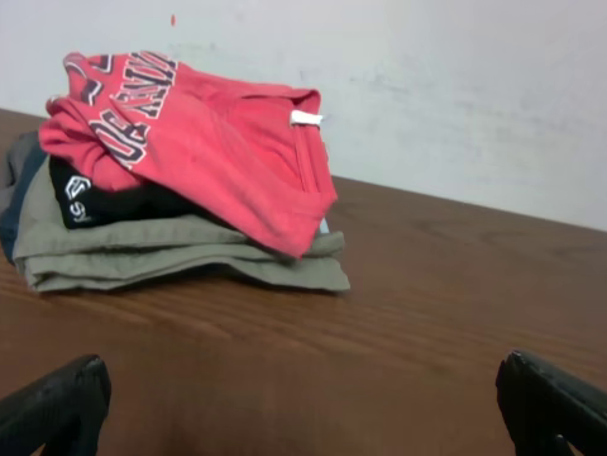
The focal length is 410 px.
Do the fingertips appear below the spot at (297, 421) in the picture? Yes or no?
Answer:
No
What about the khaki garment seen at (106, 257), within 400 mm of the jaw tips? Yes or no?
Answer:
Yes
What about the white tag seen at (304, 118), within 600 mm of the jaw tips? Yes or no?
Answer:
Yes
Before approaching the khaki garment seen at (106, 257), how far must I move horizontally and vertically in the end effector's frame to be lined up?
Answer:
Left: 149 mm / down: 83 mm
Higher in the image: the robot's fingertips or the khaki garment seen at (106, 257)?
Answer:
The khaki garment seen at (106, 257)
